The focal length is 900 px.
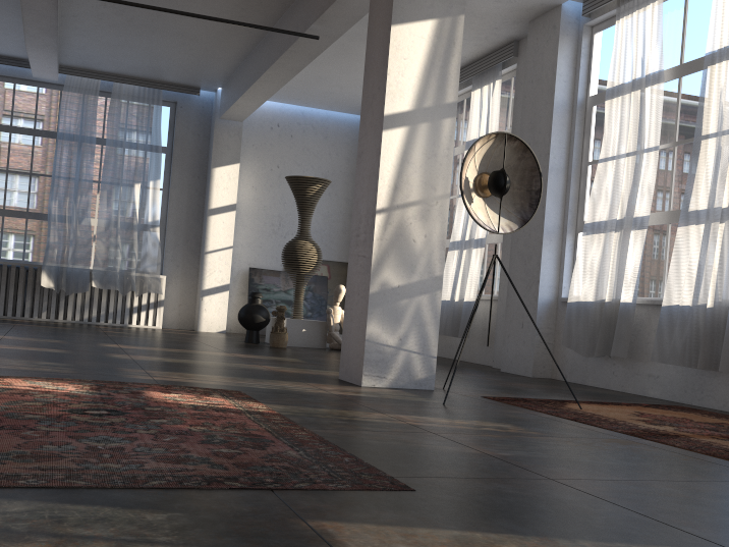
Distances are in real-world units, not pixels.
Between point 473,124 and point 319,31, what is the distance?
10.2 ft

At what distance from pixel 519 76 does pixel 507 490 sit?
859cm

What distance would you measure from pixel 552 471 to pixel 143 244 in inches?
462

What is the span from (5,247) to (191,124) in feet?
11.6

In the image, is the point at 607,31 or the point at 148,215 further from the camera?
the point at 148,215

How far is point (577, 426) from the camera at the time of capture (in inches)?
201

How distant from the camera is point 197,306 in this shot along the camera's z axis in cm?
1500

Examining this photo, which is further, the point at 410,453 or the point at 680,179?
the point at 680,179

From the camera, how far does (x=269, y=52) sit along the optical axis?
11399mm

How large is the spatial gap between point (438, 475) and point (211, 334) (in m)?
11.0

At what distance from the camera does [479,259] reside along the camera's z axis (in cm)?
1123

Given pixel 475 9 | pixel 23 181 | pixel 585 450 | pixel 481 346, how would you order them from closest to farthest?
pixel 585 450, pixel 475 9, pixel 481 346, pixel 23 181

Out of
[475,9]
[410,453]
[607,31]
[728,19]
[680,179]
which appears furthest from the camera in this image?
[475,9]

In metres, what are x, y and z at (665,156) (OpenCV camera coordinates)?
(2.76, -1.07, 8.25)

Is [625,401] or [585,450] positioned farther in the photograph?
[625,401]

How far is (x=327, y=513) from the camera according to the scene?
2.44 metres

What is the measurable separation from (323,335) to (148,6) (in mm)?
5010

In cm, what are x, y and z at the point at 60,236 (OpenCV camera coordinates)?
(-473, -57, 1417)

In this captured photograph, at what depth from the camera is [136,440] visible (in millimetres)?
3368

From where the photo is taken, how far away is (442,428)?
14.8ft

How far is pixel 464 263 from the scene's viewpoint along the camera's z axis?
11545 millimetres

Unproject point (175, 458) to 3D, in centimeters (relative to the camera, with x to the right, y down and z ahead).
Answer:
(-64, 63, 307)

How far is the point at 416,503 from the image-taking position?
267cm
